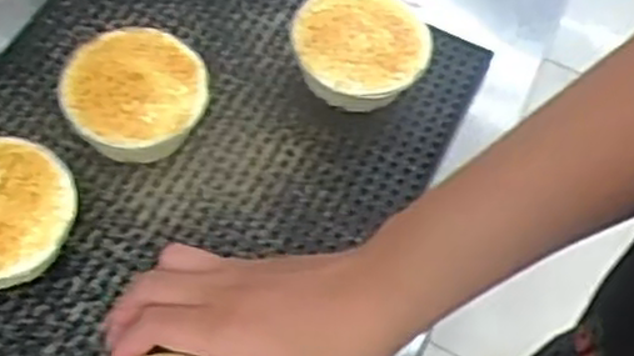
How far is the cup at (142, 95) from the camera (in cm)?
55.8
